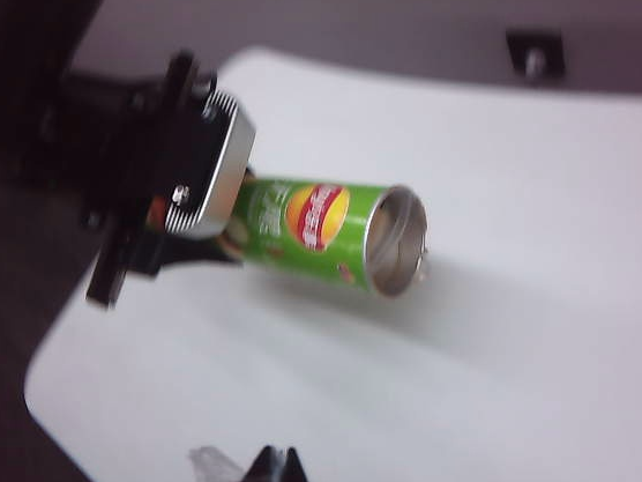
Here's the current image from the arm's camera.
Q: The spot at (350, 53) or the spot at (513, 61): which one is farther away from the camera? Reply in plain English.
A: Of the spot at (350, 53) and the spot at (513, 61), the one farther from the camera is the spot at (350, 53).
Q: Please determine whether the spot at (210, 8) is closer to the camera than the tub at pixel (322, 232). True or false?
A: false
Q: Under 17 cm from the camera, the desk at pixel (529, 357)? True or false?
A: false
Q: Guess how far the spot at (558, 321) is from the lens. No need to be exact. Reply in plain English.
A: The spot at (558, 321) lies at roughly 34 cm from the camera.
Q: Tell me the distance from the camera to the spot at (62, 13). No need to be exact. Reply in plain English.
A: In camera coordinates, the spot at (62, 13) has a depth of 27 cm.
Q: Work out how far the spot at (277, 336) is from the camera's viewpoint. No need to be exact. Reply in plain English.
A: The spot at (277, 336) is at a depth of 44 cm.
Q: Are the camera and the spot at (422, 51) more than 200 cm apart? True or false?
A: false
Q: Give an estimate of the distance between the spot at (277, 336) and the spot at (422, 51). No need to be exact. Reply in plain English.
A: Straight-line distance, the spot at (277, 336) to the spot at (422, 51): 77 cm.
